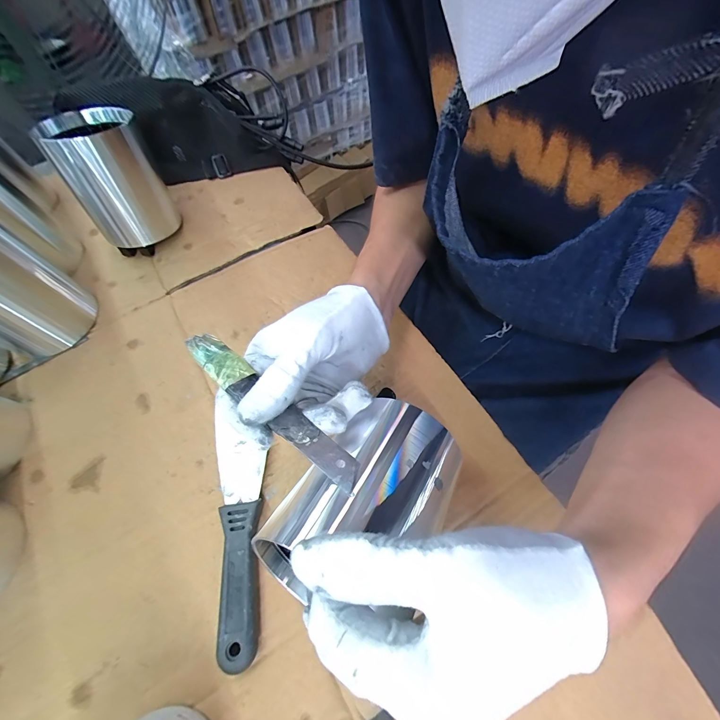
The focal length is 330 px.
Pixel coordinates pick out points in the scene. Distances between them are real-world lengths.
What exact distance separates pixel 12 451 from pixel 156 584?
7.43 inches

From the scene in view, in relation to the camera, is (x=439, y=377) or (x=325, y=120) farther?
(x=325, y=120)

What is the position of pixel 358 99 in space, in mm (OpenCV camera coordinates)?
(-6, -1231, 1537)

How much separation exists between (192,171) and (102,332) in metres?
0.258

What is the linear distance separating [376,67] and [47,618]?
49.6 cm

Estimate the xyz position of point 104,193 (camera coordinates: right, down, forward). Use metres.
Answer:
(-0.272, -0.177, 0.347)

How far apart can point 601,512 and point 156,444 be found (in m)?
0.329

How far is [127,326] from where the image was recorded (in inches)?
13.68

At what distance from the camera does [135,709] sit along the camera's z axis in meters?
0.211

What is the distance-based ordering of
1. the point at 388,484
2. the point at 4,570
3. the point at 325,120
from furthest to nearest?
the point at 325,120, the point at 4,570, the point at 388,484

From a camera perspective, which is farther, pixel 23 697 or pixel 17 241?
pixel 17 241

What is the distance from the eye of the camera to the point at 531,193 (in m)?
0.257

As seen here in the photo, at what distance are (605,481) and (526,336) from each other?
0.184 metres

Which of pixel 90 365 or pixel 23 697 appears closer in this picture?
pixel 23 697

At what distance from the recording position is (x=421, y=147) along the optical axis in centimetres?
31.1

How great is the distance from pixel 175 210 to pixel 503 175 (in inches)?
14.84

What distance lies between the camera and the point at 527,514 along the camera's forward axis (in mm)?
254

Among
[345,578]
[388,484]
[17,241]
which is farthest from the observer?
[17,241]

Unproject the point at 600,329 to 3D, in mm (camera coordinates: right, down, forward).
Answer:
(183, -24, 248)

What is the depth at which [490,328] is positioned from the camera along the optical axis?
35.5 centimetres

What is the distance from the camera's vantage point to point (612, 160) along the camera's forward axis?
7.95 inches

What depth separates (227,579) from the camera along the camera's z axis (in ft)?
0.750

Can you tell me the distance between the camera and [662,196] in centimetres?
16.0
